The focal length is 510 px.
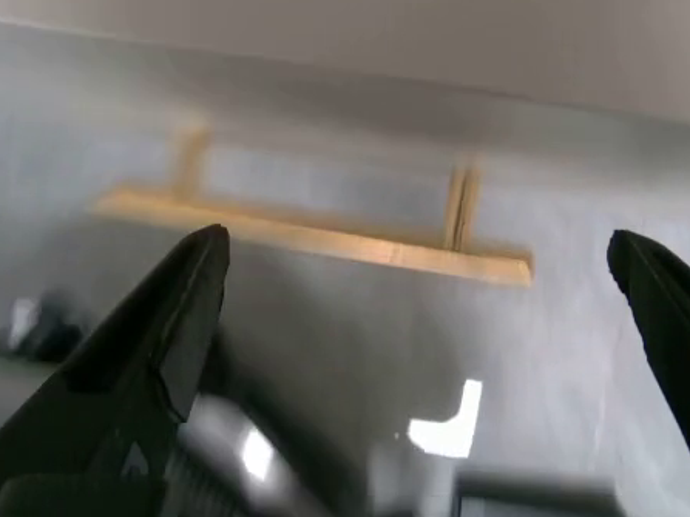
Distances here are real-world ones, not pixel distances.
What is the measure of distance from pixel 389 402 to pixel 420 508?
0.526 feet

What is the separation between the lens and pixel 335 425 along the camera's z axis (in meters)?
0.674

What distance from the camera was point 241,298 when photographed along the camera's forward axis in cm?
66.5

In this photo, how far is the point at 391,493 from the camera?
681 mm

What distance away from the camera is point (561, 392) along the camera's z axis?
0.620 meters

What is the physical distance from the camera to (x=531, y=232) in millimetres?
598

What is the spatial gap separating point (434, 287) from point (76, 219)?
464 millimetres

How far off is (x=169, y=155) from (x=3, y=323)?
1.066 feet

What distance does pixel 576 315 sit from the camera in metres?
0.604

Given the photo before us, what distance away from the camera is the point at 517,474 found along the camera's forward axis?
25.43 inches

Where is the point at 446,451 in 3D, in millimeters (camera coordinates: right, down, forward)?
(134, 254, 657)

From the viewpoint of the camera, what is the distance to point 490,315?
0.619 m

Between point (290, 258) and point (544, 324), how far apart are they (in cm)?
32.7

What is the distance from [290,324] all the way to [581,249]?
1.229 feet

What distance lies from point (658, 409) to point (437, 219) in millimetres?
369

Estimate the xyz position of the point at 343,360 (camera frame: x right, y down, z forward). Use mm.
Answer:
(-2, 132, 658)

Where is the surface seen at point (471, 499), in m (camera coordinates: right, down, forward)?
(0.168, 0.321, 0.662)

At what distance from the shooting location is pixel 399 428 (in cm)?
66.4
